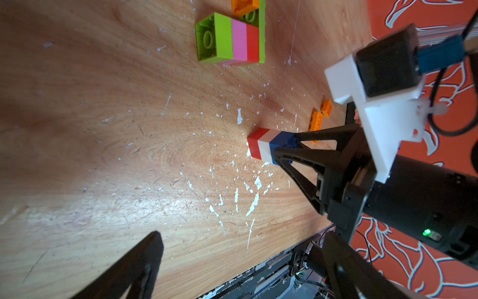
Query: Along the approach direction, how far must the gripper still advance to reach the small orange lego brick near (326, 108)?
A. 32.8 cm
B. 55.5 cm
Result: A
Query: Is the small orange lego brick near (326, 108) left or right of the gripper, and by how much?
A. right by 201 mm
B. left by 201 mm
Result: A
